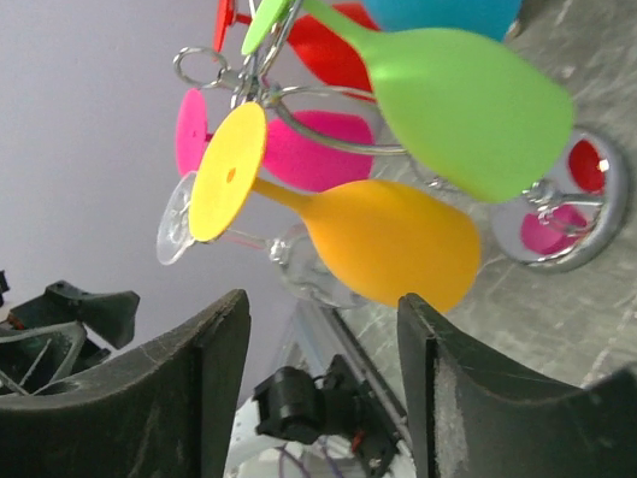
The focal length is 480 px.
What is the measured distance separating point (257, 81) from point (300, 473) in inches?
26.89

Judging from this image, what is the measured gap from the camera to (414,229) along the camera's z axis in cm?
27.8

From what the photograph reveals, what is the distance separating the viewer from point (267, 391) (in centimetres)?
62.1

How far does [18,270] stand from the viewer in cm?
71.8

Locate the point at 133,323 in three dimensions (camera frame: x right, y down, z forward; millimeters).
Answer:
(-178, 81, 462)

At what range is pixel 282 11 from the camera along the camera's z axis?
20.1cm

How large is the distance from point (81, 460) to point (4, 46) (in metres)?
0.715

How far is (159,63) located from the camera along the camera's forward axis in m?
0.675

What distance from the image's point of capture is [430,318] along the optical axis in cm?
11.1

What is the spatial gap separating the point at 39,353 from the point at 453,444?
43.0cm

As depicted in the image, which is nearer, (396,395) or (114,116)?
(396,395)

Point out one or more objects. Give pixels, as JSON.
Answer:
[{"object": "orange glass", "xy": [391, 240]}]

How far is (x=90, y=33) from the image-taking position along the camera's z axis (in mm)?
633

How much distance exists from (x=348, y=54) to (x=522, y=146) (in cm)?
19.3

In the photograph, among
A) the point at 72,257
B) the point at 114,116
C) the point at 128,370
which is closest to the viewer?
the point at 128,370

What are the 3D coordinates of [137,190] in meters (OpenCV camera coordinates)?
(-0.274, -0.073, 0.732)

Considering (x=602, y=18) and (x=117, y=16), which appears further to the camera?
(x=117, y=16)

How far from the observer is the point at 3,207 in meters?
0.679
